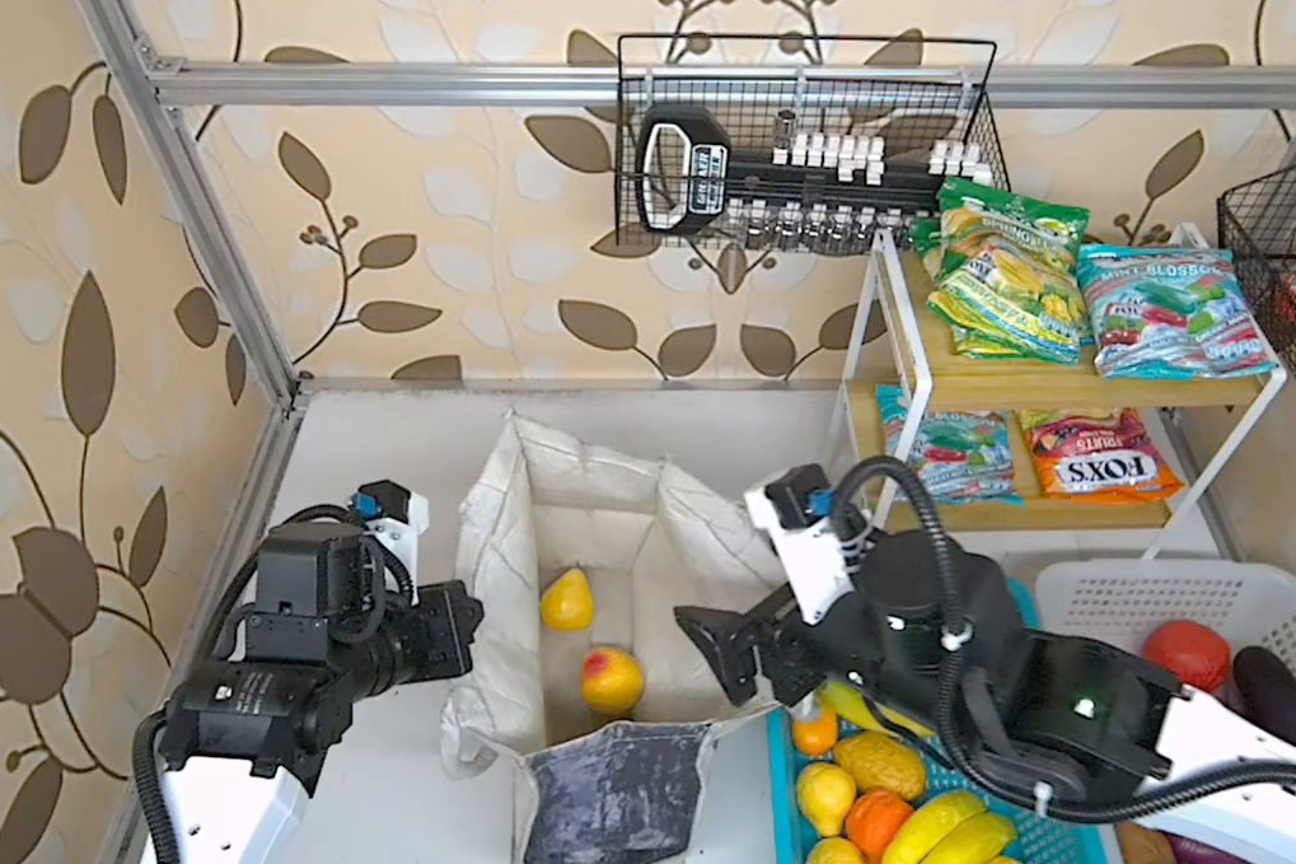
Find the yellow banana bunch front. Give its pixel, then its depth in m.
(943, 841), 0.788 m
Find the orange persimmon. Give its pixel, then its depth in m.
(875, 818), 0.814 m
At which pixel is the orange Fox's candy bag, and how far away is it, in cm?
(1090, 458), 91.2 cm
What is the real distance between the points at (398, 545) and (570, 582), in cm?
32.1
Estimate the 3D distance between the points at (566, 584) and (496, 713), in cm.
27.8
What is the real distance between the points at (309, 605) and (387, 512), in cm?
12.8
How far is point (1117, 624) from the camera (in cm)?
96.8
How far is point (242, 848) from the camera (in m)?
0.457
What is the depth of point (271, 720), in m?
0.498
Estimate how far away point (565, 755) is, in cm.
65.7
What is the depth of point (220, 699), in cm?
50.5
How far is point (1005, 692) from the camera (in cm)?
49.8
